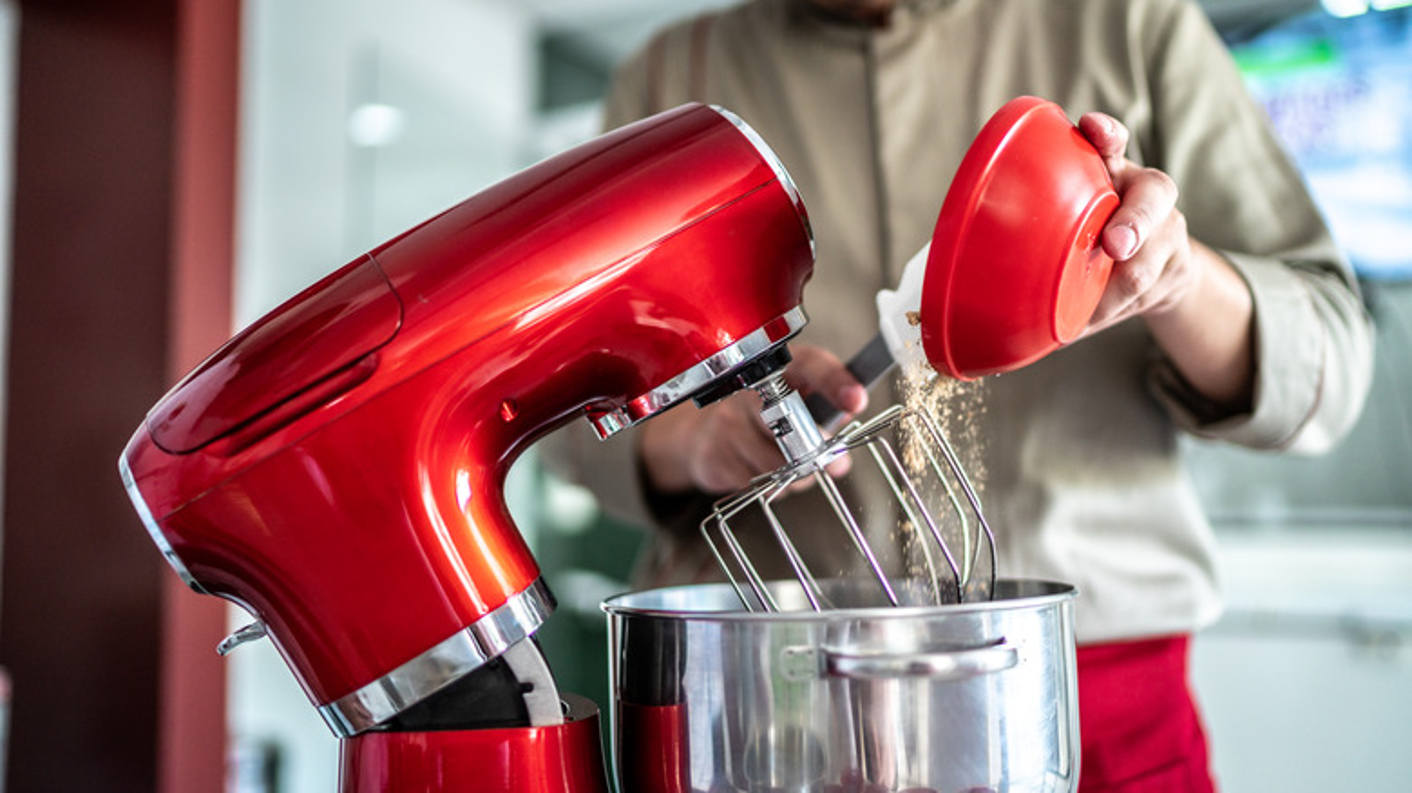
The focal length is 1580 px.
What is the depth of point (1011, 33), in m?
1.09
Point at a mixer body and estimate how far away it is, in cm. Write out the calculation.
Pixel: (453, 399)
Endpoints: (241, 605), (763, 149)
Size in pixels = √((763 − 241)² + (605 − 149)²) = 693 px
Real size ≈ 33.2 cm
Depth = focal length × real size ÷ size in pixels = 1580 × 33.2 ÷ 693 = 75.7 cm
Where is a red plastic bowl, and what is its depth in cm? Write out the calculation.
Pixel: (1018, 245)
Endpoints: (971, 379), (1058, 107)
Size in pixels = √((1058 − 971)² + (379 − 107)²) = 286 px
Real size ≈ 13.2 cm
Depth = focal length × real size ÷ size in pixels = 1580 × 13.2 ÷ 286 = 72.9 cm
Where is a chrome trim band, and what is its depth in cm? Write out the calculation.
Pixel: (440, 663)
Endpoints: (330, 728), (553, 596)
Size in pixels = √((553 − 330)² + (728 − 596)²) = 259 px
Real size ≈ 12.4 cm
Depth = focal length × real size ÷ size in pixels = 1580 × 12.4 ÷ 259 = 75.6 cm
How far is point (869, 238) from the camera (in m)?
1.08
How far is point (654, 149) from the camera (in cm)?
77.4
